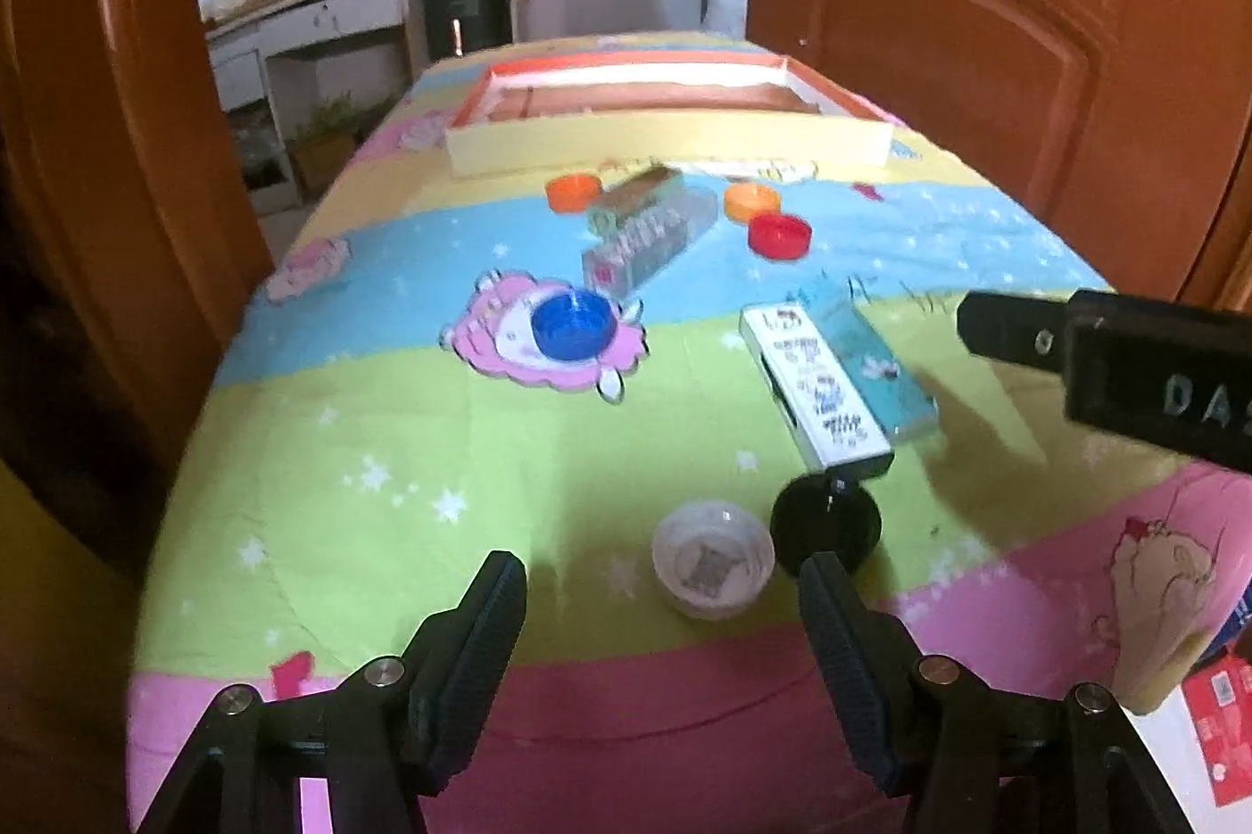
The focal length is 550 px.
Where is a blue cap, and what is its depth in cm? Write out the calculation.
Location: (572, 325)
Opposite edges: (536, 345), (611, 307)
Apparent size = √((611 - 536)² + (345 - 307)²) = 84 px
Actual size ≈ 3.2 cm
Depth = focal length · actual size / apparent size = 550 · 3.2 / 84 = 21.0 cm
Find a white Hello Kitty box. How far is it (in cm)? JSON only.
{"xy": [811, 388], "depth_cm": 17.6}
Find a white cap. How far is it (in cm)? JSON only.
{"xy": [712, 569], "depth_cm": 13.8}
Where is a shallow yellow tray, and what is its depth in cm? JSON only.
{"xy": [667, 146], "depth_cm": 32.0}
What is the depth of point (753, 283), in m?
0.23
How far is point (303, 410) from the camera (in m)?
0.18
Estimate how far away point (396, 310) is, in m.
0.22
